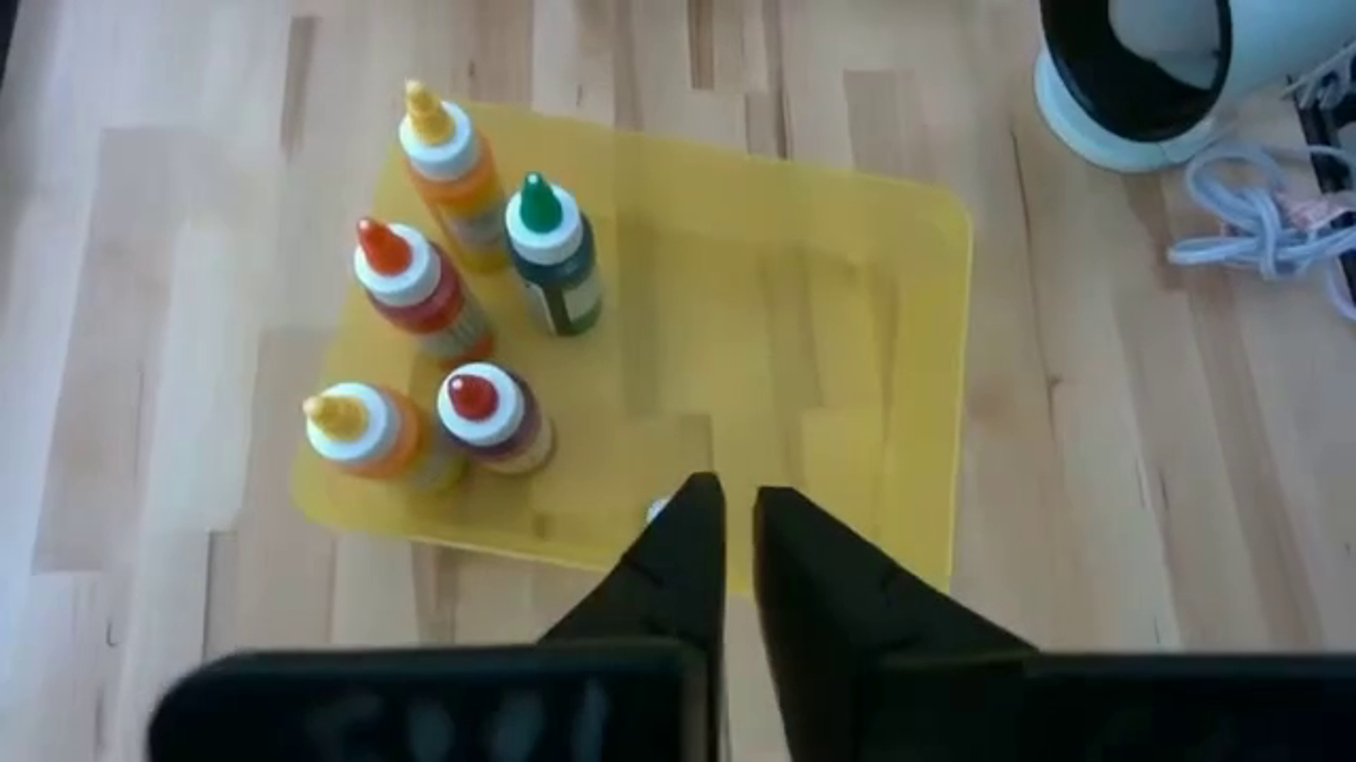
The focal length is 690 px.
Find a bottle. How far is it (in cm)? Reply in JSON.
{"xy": [547, 225], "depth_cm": 25.1}
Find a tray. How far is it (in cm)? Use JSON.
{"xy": [765, 369], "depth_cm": 34.6}
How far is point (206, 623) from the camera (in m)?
0.301
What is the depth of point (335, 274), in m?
0.343
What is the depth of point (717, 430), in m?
0.337
